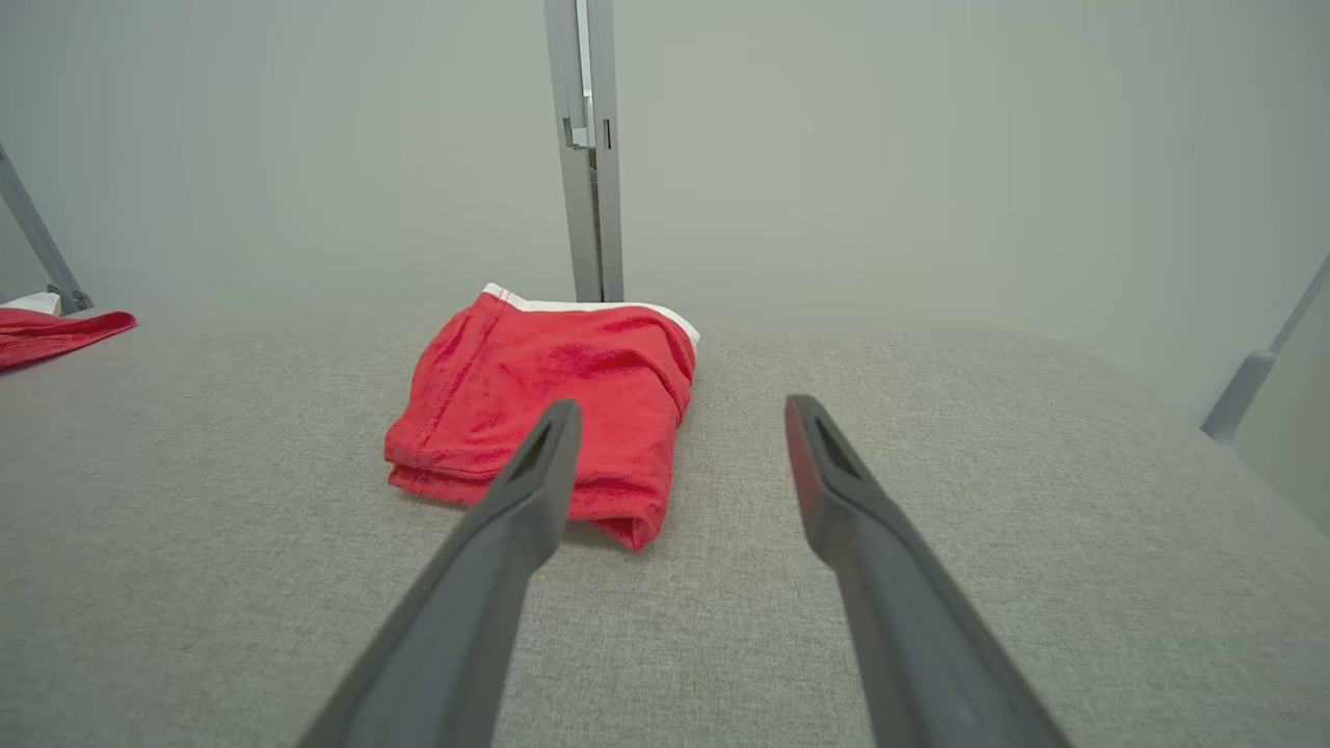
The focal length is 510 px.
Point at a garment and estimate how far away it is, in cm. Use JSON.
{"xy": [520, 354], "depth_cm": 30.3}
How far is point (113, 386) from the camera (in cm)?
35.2
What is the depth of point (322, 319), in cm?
45.2
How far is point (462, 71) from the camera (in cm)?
65.1
